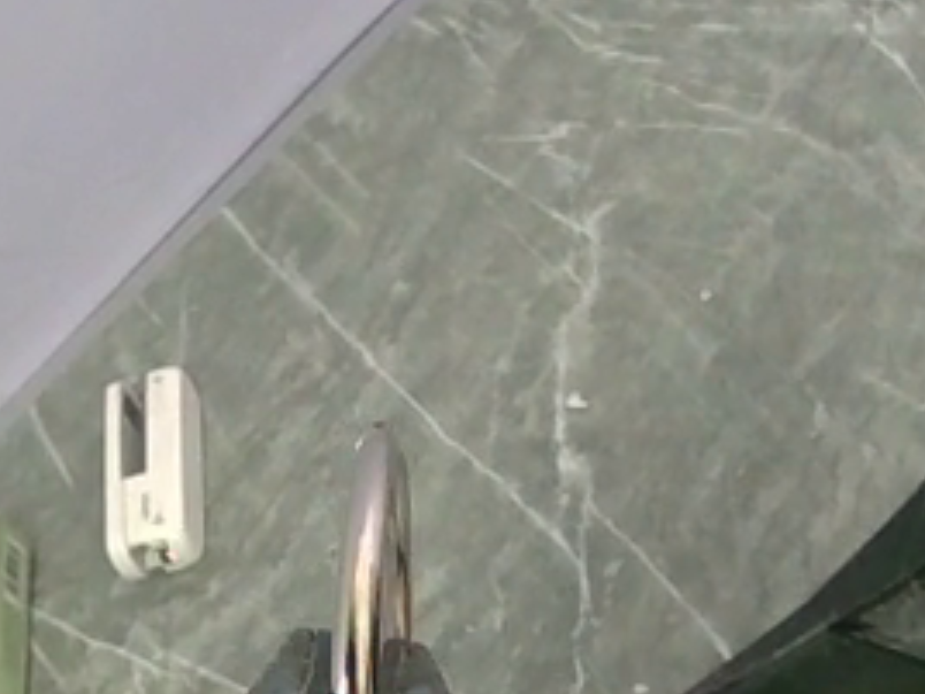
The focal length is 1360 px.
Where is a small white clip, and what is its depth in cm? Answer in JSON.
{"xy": [157, 467], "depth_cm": 60.2}
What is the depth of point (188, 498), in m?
0.60
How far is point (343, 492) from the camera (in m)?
0.60
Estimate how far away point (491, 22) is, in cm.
74.8
